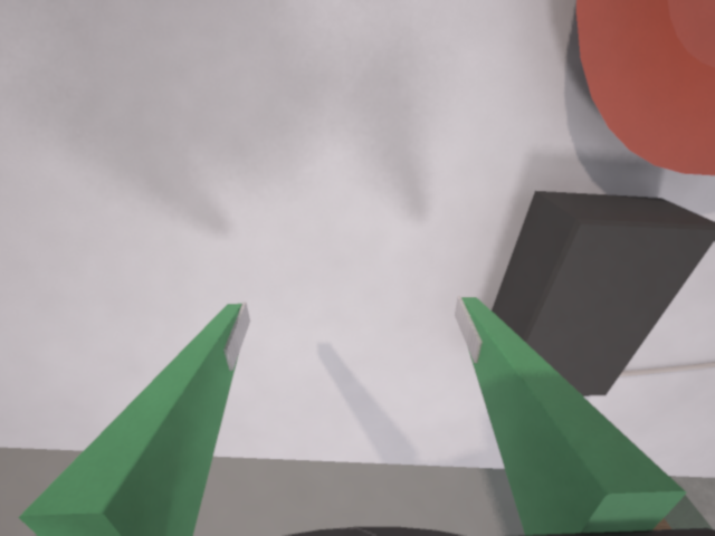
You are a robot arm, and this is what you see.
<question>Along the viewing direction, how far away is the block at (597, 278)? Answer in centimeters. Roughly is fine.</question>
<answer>12 centimeters or so.</answer>
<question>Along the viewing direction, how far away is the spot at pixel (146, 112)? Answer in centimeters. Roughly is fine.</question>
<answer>11 centimeters or so.</answer>
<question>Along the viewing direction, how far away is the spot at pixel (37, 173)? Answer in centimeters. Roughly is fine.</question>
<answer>12 centimeters or so.</answer>
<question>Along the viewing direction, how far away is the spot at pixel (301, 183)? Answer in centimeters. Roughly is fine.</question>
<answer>13 centimeters or so.</answer>
